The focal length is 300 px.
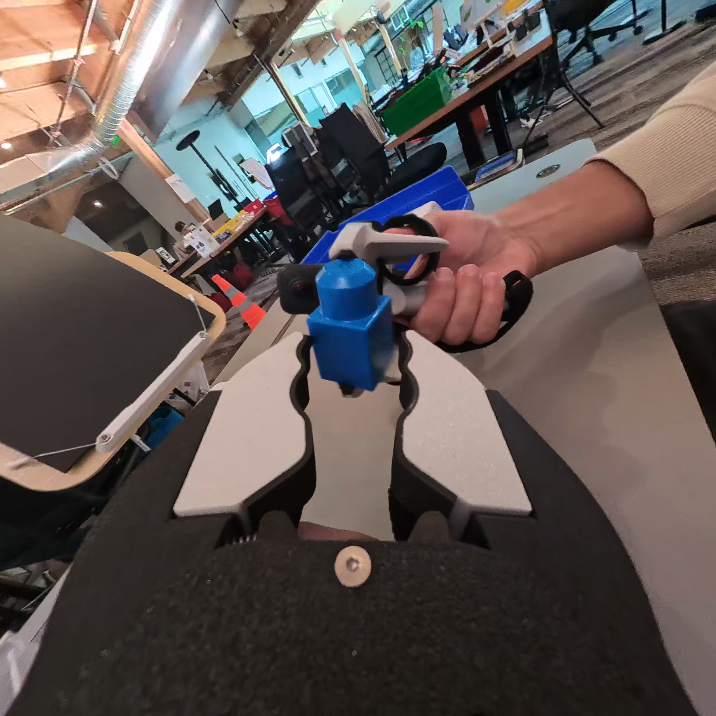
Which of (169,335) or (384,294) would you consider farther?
(169,335)

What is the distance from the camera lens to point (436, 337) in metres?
0.216

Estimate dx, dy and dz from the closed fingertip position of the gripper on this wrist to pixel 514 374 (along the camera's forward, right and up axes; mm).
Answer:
(132, 145, -25)

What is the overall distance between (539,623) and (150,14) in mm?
5223

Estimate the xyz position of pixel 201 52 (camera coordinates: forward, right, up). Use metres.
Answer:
(3.710, -1.932, 3.778)

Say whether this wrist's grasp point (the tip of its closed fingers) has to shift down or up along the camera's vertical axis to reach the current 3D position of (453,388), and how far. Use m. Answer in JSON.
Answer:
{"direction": "down", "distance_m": 0.019}

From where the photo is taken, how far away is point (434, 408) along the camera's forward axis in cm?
8.6

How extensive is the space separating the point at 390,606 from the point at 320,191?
146.56 inches

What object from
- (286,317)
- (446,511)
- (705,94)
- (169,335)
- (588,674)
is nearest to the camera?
(588,674)

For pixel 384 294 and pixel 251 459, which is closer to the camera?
pixel 251 459

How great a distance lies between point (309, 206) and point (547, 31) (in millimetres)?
2231

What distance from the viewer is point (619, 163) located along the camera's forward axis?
8.87 inches

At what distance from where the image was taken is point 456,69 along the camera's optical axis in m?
2.092

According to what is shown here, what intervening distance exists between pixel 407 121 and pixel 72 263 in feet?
5.195

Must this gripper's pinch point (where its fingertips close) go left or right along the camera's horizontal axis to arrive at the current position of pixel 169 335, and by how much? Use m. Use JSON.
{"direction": "left", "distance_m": 0.297}

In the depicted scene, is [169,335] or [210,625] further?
[169,335]

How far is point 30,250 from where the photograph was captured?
1.586 ft

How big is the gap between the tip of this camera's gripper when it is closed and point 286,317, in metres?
0.617

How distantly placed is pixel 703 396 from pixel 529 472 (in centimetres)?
25.0

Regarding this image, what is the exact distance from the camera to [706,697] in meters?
0.123

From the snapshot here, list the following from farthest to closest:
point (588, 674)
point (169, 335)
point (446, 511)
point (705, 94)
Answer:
point (169, 335), point (705, 94), point (446, 511), point (588, 674)

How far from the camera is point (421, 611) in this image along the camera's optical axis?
4.4 centimetres

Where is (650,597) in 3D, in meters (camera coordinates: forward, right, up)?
(0.148, 0.144, -0.118)

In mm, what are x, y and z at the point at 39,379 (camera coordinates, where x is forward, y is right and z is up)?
(391, -414, -27)

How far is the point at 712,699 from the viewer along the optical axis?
122 millimetres

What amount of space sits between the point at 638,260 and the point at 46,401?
26.94 inches

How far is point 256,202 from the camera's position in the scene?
3.307 meters
